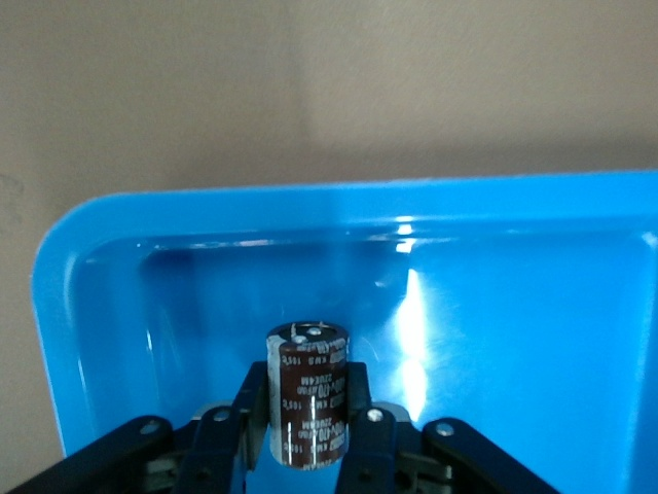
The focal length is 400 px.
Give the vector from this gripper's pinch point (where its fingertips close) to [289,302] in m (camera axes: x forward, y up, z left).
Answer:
(0.002, 0.041, 0.007)

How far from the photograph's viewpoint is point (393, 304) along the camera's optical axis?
16.7 cm

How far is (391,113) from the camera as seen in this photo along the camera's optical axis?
153 millimetres

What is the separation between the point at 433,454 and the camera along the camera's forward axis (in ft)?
0.34

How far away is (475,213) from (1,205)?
0.592 ft

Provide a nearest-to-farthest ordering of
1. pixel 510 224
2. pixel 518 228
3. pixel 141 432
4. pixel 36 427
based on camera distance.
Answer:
pixel 141 432
pixel 510 224
pixel 518 228
pixel 36 427

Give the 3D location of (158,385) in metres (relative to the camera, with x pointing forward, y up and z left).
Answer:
(0.172, -0.058, 0.075)

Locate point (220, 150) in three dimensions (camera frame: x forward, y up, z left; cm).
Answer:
(15.5, 3.9, 4.3)

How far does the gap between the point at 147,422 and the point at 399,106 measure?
137 mm

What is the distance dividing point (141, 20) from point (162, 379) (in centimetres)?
14.3

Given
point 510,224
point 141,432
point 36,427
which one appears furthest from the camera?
point 36,427

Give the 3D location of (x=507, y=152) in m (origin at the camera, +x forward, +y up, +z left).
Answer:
(0.157, 0.039, -0.069)

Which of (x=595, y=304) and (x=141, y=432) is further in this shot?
(x=595, y=304)

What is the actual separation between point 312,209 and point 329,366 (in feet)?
0.18

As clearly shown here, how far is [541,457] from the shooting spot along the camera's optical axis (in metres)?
0.18

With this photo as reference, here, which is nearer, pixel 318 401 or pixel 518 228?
pixel 318 401

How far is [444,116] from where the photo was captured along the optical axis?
0.504ft

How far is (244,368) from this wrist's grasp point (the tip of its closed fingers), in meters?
0.03

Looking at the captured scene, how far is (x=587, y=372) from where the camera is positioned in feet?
0.58

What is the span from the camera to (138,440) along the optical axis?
0.348ft

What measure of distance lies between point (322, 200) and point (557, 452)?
0.17m

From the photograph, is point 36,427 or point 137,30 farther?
point 36,427

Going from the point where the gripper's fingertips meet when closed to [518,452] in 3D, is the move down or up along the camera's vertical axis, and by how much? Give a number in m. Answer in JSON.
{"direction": "down", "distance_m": 0.031}

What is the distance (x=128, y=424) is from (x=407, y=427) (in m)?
0.08

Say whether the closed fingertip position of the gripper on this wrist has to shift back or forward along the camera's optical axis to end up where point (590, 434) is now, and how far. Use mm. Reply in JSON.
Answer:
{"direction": "forward", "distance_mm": 19}

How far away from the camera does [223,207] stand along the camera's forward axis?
126mm

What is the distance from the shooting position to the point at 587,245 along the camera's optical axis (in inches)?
6.44
